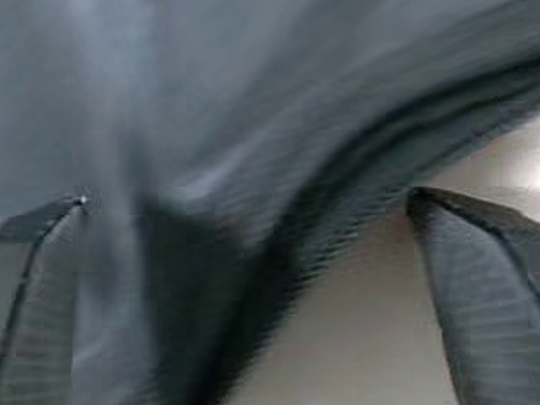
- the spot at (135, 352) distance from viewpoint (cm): 10.7
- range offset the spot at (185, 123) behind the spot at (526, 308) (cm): 3.8
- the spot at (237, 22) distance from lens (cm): 11.3
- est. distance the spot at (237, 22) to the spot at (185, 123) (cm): 1.9
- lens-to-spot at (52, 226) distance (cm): 8.4
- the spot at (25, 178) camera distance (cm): 12.1
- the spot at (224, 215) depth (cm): 10.7
